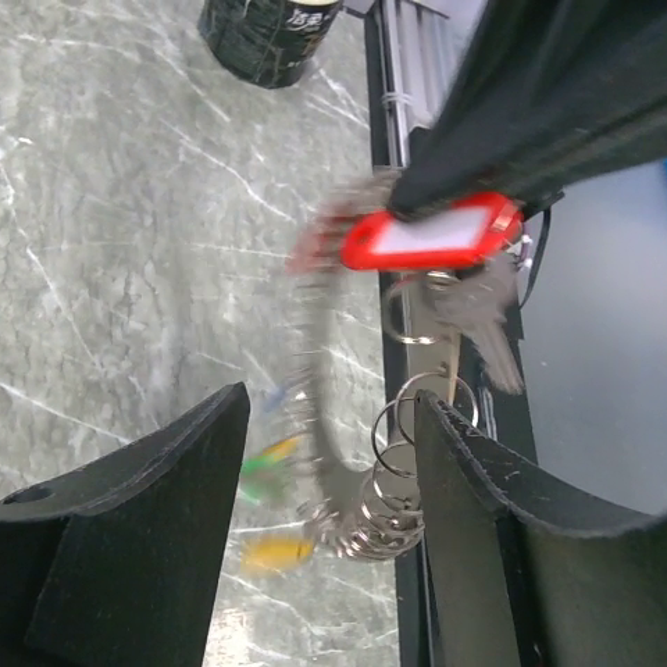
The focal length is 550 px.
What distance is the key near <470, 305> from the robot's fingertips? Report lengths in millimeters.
About 46 millimeters
